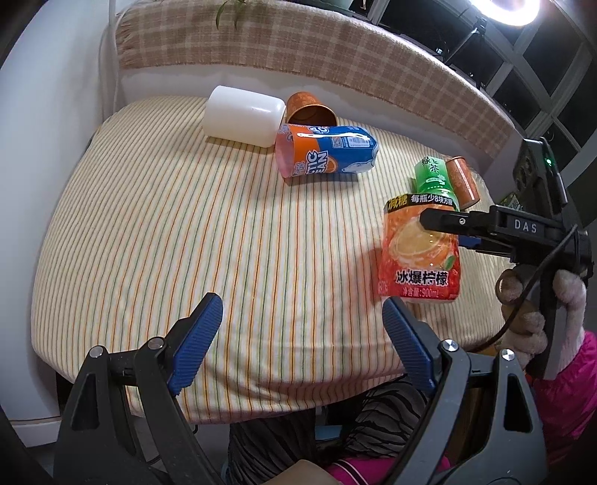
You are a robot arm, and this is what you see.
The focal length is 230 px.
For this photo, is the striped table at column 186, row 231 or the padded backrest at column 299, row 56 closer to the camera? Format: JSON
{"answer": "striped table"}
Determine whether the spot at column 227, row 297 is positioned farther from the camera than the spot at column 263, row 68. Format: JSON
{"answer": false}
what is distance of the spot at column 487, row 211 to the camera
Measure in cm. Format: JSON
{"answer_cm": 39}
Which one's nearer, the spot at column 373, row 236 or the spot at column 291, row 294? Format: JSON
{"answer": "spot at column 291, row 294"}
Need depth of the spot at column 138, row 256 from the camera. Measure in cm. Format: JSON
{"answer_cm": 18}
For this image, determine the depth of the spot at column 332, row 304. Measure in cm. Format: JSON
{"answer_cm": 21}
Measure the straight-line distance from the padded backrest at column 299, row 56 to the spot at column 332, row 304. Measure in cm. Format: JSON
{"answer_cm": 37}
